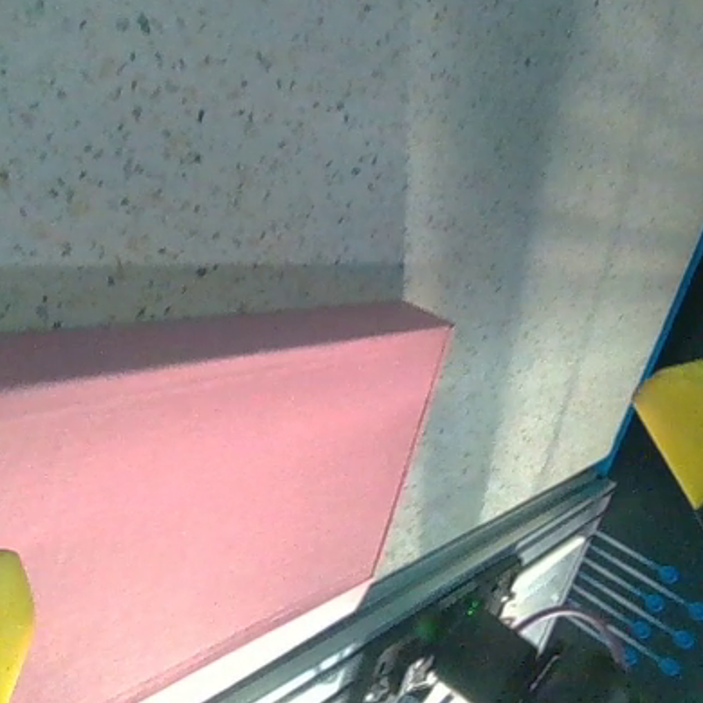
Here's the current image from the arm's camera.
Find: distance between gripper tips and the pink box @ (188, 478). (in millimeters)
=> 131
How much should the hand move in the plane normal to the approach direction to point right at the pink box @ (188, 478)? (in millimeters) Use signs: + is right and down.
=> (-57, 62)
